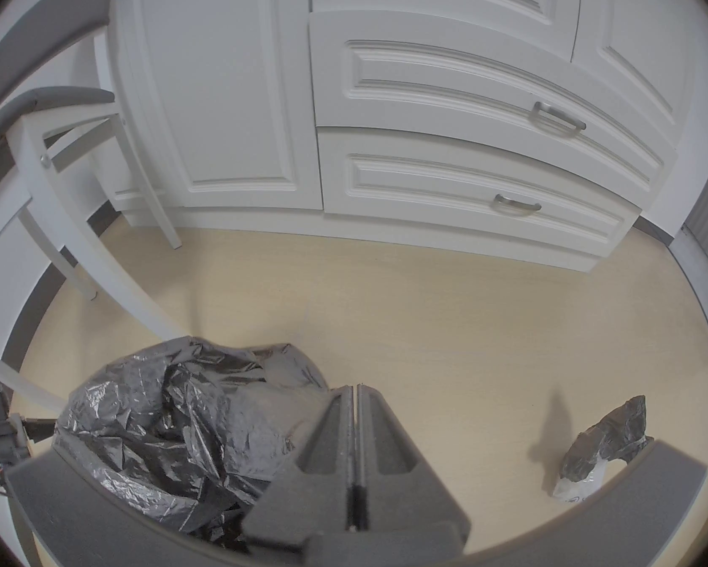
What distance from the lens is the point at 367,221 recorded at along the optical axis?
48.1cm

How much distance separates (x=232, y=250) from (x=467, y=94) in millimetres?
579

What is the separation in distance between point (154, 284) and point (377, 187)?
1.894ft

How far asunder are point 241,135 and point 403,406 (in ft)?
1.796

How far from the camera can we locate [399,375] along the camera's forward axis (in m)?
0.334

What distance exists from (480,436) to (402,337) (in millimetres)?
209

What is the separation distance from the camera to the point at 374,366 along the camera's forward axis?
1.128 ft

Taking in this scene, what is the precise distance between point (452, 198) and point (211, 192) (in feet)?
1.782

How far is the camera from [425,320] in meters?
0.396

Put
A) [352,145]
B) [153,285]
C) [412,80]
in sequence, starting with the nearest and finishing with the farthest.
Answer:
[412,80] < [352,145] < [153,285]

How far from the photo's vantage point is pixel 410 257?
1.624 ft

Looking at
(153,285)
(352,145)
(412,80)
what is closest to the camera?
(412,80)

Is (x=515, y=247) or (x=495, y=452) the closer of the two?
(x=495, y=452)

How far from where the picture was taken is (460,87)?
8.99 inches

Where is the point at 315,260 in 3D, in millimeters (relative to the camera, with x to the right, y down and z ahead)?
(-86, -51, 485)

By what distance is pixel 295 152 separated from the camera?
0.358m

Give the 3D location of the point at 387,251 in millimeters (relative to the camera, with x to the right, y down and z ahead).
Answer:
(78, -75, 507)

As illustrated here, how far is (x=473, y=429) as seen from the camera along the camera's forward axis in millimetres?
276

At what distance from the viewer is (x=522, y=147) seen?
0.272 m

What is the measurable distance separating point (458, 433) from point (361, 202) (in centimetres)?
44.4

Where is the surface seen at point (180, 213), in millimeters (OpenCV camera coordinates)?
(-507, -200, 516)

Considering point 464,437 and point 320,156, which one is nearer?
point 464,437

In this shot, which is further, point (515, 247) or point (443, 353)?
point (515, 247)
